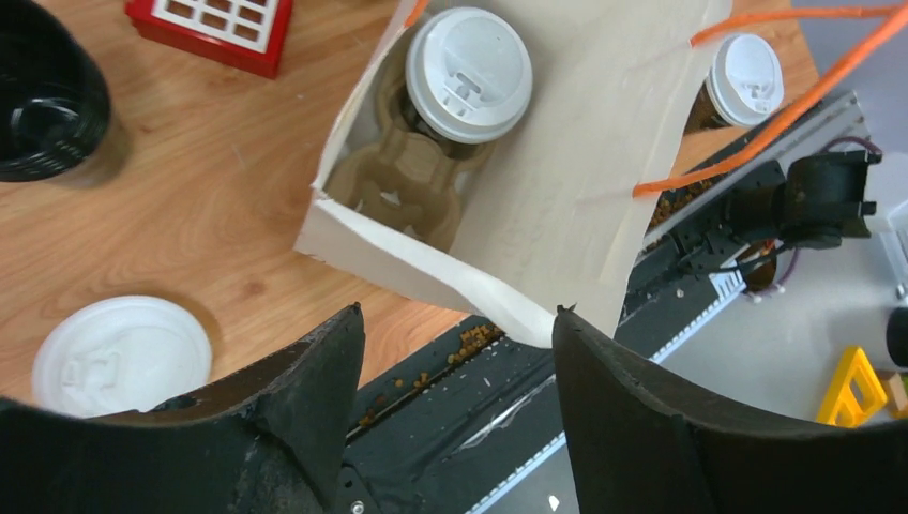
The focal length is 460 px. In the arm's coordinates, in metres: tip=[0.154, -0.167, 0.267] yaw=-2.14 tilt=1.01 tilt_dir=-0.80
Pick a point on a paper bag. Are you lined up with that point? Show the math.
Paper bag: pixel (540, 256)
Going straight down, the gripper lands at: (352, 304)
Gap right in the picture: about 0.068 m
Gap up in the picture: about 0.027 m
Picture right, in the arm's axes = (cos(yaw), sin(yaw)) = (cos(-2.14), sin(-2.14)) = (-0.539, -0.842)
Picture up, in the arm's axes = (-sin(yaw), cos(yaw)) = (0.842, -0.539)
Move = gap right * picture right + gap up * picture up = 0.068 * (-0.539, -0.842) + 0.027 * (0.842, -0.539) = (-0.014, -0.072) m
Target = tip + move = (0.154, -0.167) + (-0.014, -0.072) = (0.140, -0.239) m
Distance to move = sqrt((-0.014)^2 + (-0.072)^2) = 0.073 m
Lined up (within 0.02 m)? 0.073 >= 0.02, so no
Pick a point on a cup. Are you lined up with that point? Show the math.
Cup: pixel (742, 91)
Going straight down, the gripper lands at: (352, 304)
Gap right in the picture: about 0.335 m
Gap up in the picture: about 0.201 m
Picture right, in the arm's axes = (cos(yaw), sin(yaw)) = (cos(-2.14), sin(-2.14)) = (-0.539, -0.842)
Picture up, in the arm's axes = (-sin(yaw), cos(yaw)) = (0.842, -0.539)
Move = gap right * picture right + gap up * picture up = 0.335 * (-0.539, -0.842) + 0.201 * (0.842, -0.539) = (-0.011, -0.390) m
Target = tip + move = (0.154, -0.167) + (-0.011, -0.390) = (0.143, -0.557) m
Distance to move = sqrt((-0.011)^2 + (-0.390)^2) = 0.390 m
Lined up (within 0.02 m)? 0.390 >= 0.02, so no
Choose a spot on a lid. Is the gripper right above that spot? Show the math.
Lid: pixel (124, 356)
Going straight down, the gripper lands at: (352, 304)
Gap right in the picture: about -0.152 m
Gap up in the picture: about -0.035 m
Picture right, in the arm's axes = (cos(yaw), sin(yaw)) = (cos(-2.14), sin(-2.14)) = (-0.539, -0.842)
Picture up, in the arm's axes = (-sin(yaw), cos(yaw)) = (0.842, -0.539)
Move = gap right * picture right + gap up * picture up = -0.152 * (-0.539, -0.842) + (-0.035) * (0.842, -0.539) = (0.052, 0.147) m
Target = tip + move = (0.154, -0.167) + (0.052, 0.147) = (0.206, -0.020) m
Distance to move = sqrt(0.052^2 + 0.147^2) = 0.156 m
Lined up (within 0.02 m)? 0.156 >= 0.02, so no
